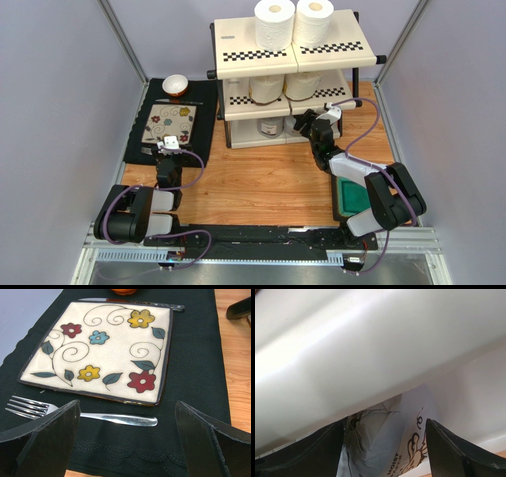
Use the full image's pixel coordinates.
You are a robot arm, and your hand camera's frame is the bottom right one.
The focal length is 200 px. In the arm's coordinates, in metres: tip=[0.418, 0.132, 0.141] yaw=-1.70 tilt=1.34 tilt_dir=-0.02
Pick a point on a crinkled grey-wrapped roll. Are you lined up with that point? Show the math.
Crinkled grey-wrapped roll: pixel (383, 450)
Spot straight below the gripper: (383, 425)
Gap right in the image ≈ 0.004 m
Gap up in the image ≈ -0.020 m
Image right, in the arm's axes = (cos(yaw), sin(yaw)) = (cos(-1.70), sin(-1.70)) = (-0.129, -0.992)
Image up, in the arm's axes = (-sin(yaw), cos(yaw)) = (0.992, -0.129)
Move = gap right · image right + gap up · image up = 0.004 · (-0.129, -0.992) + (-0.020) · (0.992, -0.129) = (-0.020, -0.001) m
Target = tip + move = (0.418, 0.132) + (-0.020, -0.001) = (0.398, 0.131) m
Length of the move = √((-0.020)² + (-0.001)²) = 0.02002 m
Lined up (within 0.02 m)? 0.02002 ≥ 0.02, so no
